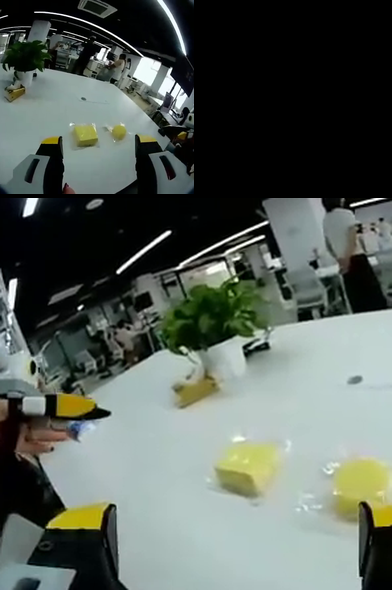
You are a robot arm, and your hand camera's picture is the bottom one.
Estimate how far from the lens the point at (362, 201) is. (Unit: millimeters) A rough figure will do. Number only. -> 4046
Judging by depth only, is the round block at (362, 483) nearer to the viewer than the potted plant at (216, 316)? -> yes
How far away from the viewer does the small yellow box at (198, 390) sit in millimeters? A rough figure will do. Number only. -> 865
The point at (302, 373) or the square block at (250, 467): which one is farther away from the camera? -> point at (302, 373)
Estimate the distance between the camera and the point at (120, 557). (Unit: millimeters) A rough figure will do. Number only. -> 397
